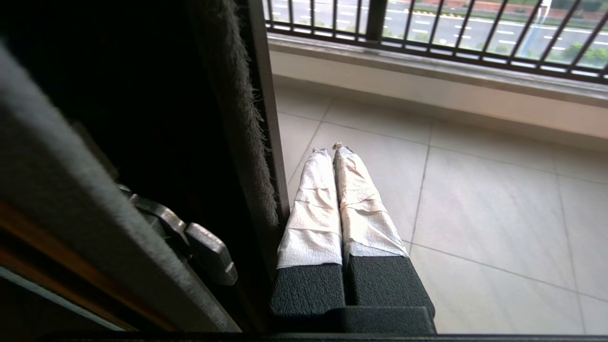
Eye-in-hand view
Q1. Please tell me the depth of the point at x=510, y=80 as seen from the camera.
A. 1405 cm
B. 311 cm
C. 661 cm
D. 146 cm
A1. D. 146 cm

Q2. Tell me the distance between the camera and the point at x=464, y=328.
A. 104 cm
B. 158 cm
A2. A. 104 cm

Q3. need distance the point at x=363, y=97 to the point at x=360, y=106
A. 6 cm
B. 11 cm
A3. A. 6 cm

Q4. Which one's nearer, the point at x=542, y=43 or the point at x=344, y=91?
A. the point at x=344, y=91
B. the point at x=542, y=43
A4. B. the point at x=542, y=43

